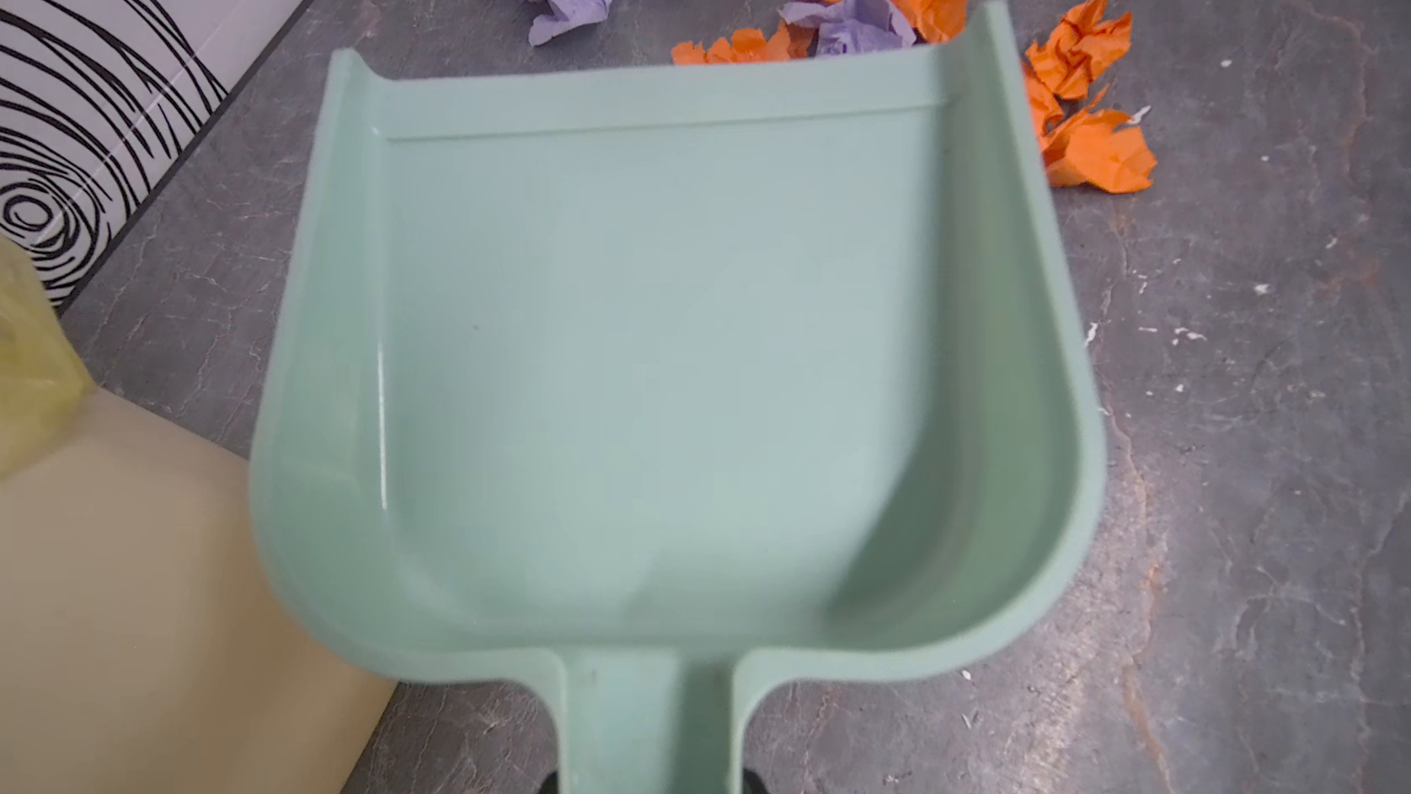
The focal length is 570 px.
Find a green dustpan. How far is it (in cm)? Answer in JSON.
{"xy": [679, 438], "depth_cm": 12.1}
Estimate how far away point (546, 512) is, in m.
0.121
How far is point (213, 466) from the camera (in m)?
0.174
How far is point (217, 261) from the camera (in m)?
0.344
